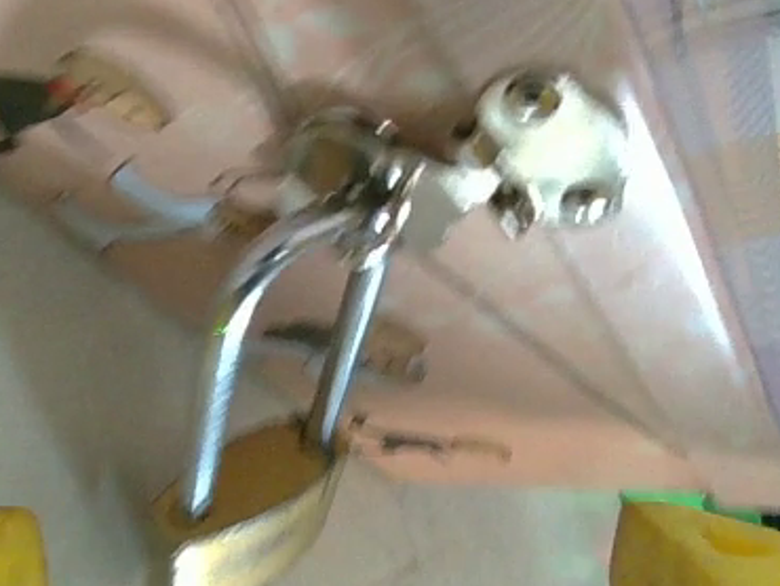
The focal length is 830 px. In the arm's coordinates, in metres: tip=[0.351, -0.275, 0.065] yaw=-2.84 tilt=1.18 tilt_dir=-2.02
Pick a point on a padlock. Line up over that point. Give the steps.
Padlock: pixel (251, 525)
Going straight down, the gripper lands at: (179, 546)
Gap right in the image ≈ 0.009 m
Gap up in the image ≈ 0.001 m
Image right, in the arm's axes = (cos(yaw), sin(yaw)) = (cos(-2.84), sin(-2.84)) = (-0.955, -0.297)
Image up, in the arm's axes = (-sin(yaw), cos(yaw)) = (0.297, -0.955)
Move = gap right × image right + gap up × image up = 0.009 × (-0.955, -0.297) + 0.001 × (0.297, -0.955) = (-0.008, -0.004) m
Target = tip + move = (0.351, -0.275) + (-0.008, -0.004) = (0.343, -0.279) m
Distance to move = √((-0.008)² + (-0.004)²) = 0.009 m
Lined up before the move (within 0.02 m)? 0.009 < 0.02, so yes
